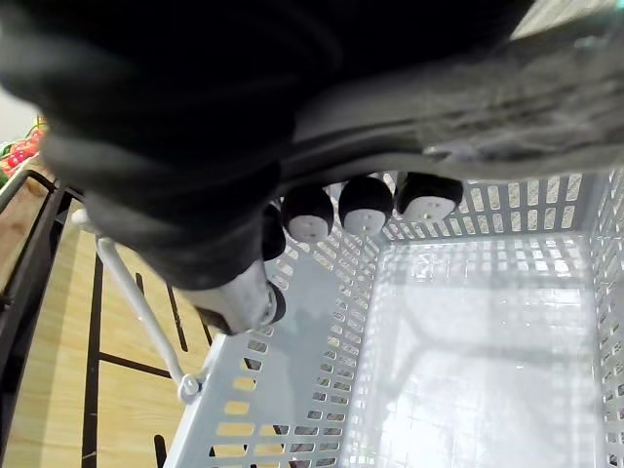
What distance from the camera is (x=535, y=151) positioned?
0.068m

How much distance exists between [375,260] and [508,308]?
142 mm

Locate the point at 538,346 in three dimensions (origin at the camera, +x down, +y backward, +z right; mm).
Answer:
(90, -261, 211)

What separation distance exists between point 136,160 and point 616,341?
320 millimetres

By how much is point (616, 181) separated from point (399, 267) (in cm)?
19.7

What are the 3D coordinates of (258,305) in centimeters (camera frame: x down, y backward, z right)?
(2.1, -10.1, -1.5)

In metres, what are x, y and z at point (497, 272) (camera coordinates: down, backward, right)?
(0.028, -0.300, 0.199)

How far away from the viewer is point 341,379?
0.301 metres

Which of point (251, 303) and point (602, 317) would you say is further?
point (602, 317)

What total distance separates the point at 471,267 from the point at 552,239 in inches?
2.94

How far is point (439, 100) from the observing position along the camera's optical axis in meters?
0.062

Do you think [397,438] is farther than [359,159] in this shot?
Yes

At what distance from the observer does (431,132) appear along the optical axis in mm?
68

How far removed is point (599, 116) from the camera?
0.057 m

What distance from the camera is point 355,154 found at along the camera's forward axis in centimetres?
7.9

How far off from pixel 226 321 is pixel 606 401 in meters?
0.301

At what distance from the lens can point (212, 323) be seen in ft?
0.328

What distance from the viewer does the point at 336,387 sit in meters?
0.293

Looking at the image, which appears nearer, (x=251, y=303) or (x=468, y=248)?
(x=251, y=303)

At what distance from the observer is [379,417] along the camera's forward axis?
294mm

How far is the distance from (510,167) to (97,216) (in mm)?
97
